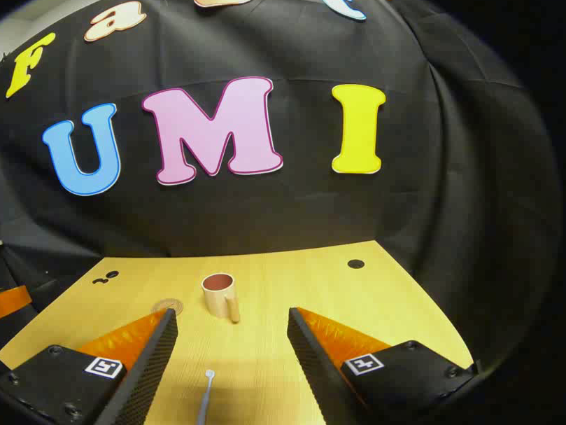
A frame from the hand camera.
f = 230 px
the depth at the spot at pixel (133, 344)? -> About 7.7 cm.
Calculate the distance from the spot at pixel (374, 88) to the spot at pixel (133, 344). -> Looks like 77.4 cm.
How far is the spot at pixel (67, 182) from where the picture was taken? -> Depth: 47.3 cm.
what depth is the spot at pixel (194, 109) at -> Around 50.0 cm.
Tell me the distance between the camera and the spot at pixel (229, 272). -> Its depth is about 64.1 cm.
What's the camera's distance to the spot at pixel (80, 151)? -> Depth: 44.7 cm.
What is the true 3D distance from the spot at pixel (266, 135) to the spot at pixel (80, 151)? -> Best guess: 57.1 cm.
